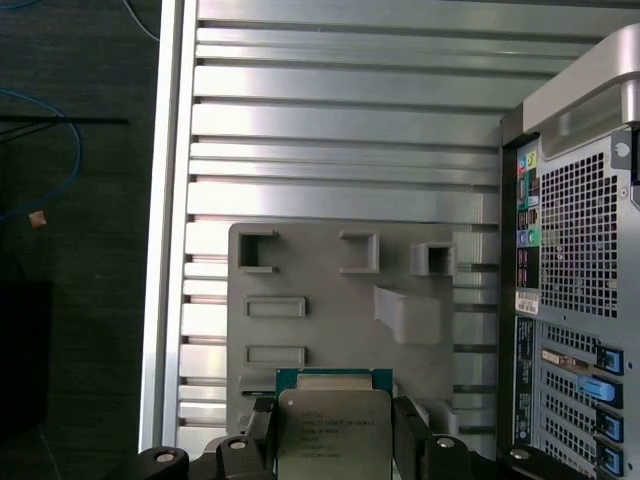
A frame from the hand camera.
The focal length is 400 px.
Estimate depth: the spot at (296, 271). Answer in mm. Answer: 383 millimetres
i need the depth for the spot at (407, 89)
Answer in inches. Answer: 16 inches
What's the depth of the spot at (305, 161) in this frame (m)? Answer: 0.39 metres
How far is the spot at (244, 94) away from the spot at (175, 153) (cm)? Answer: 9 centimetres
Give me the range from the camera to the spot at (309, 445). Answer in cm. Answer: 14 centimetres
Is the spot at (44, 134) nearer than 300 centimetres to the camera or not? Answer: yep
